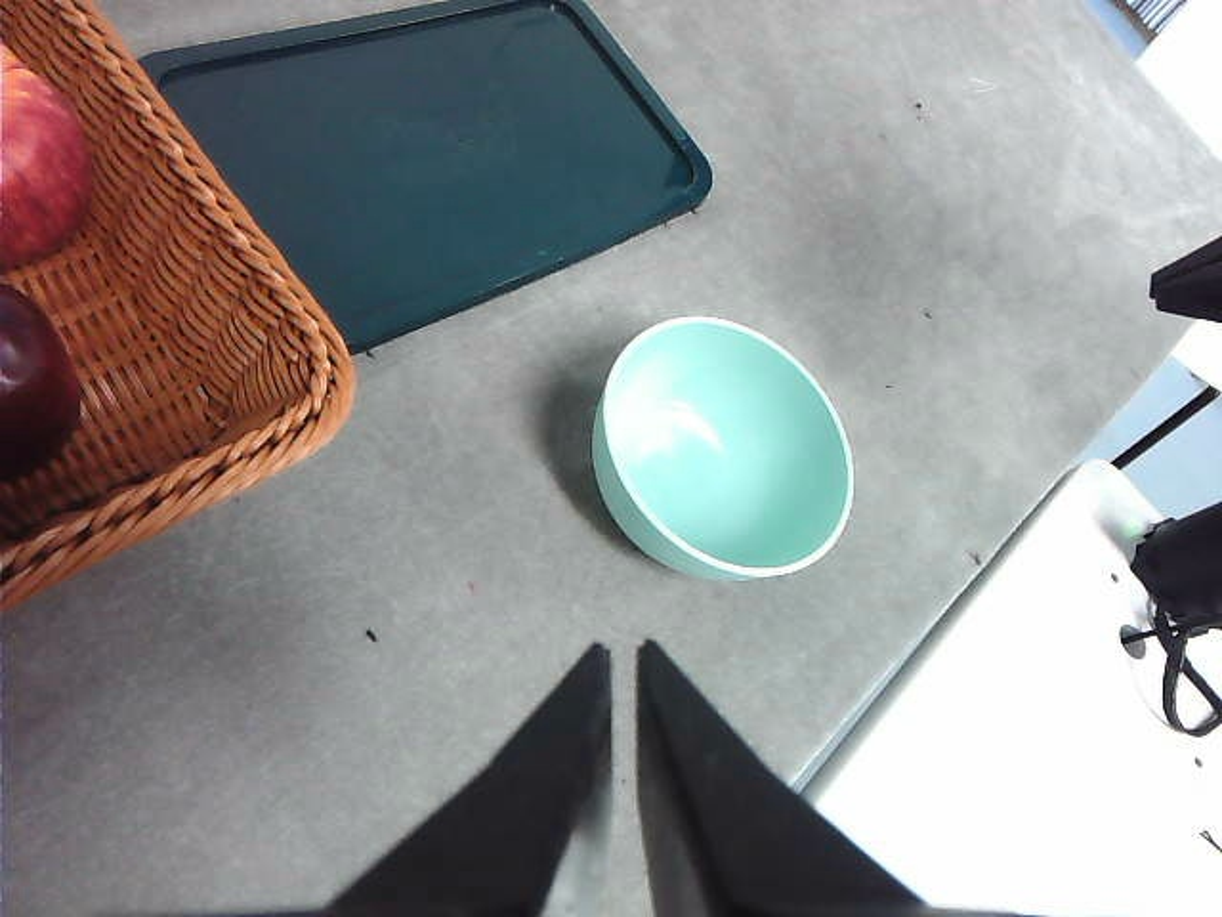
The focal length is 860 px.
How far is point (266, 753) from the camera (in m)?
0.30
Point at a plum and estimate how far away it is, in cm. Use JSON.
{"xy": [29, 377], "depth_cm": 25.4}
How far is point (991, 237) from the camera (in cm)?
61.2
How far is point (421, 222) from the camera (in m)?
0.41
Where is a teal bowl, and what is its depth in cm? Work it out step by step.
Location: (726, 446)
Opposite edges: (590, 448), (850, 448)
Apparent size = 850 - 590 = 260 px
Real size ≈ 11.7 cm
Distance from the camera = focal length × real size / apparent size = 860 × 11.7 / 260 = 38.7 cm
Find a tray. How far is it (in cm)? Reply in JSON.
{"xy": [419, 155], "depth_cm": 42.6}
